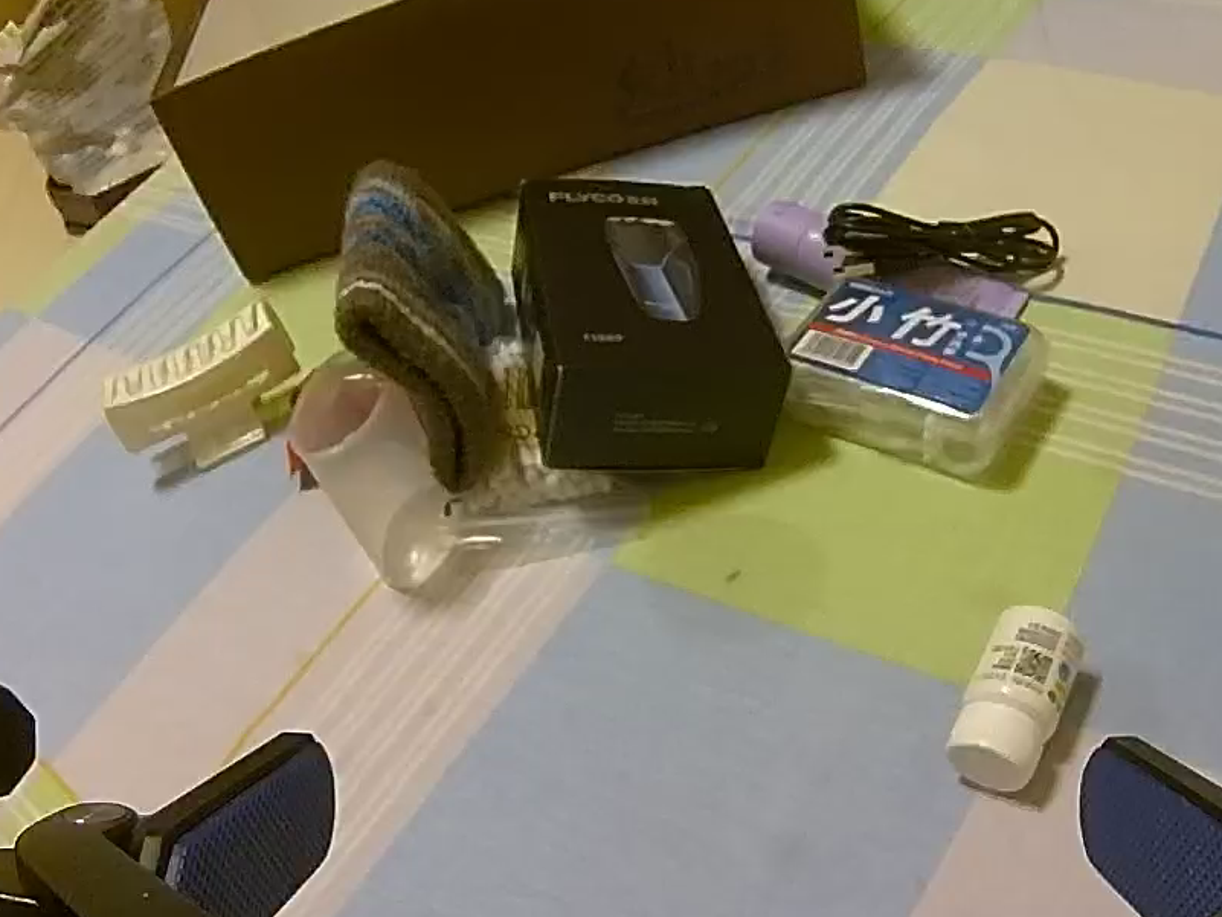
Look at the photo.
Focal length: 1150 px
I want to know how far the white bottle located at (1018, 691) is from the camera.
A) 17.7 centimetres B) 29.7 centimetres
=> B
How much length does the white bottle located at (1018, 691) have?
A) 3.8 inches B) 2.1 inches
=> B
